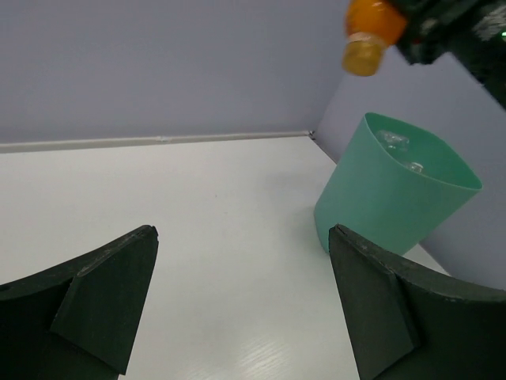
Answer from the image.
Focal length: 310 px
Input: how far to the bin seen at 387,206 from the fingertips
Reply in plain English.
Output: Estimated at 41.5 centimeters.
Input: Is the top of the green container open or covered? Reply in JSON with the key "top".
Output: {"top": "open"}
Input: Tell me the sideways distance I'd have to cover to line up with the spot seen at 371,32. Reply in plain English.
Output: It's 12.1 centimeters to the right.
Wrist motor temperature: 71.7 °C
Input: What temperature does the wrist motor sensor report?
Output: 71.7 °C
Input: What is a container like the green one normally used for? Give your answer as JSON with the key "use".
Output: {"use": "holding or storing things"}
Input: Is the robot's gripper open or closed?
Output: The gripper is open.
